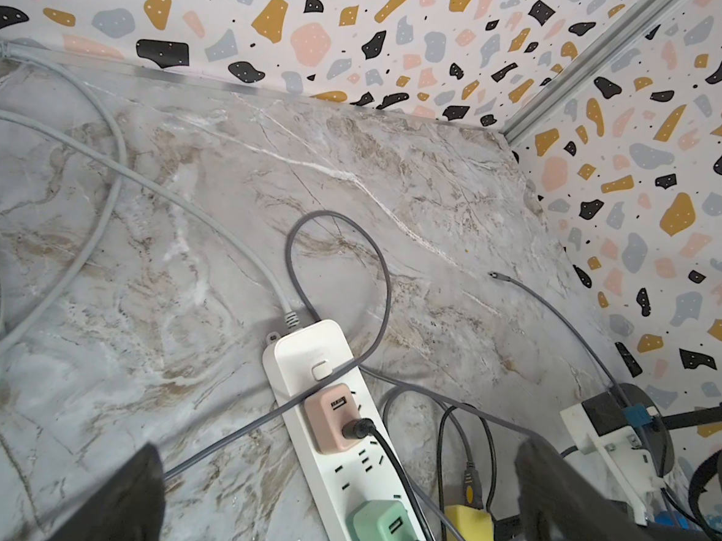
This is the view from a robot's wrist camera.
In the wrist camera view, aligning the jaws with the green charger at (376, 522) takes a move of 3 cm right and 21 cm down.
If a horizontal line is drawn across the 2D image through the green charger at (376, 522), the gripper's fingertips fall above it.
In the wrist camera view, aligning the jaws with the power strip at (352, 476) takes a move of 1 cm right and 22 cm down.
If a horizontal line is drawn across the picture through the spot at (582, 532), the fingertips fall above it.
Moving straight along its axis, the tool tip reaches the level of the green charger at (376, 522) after 11 cm.
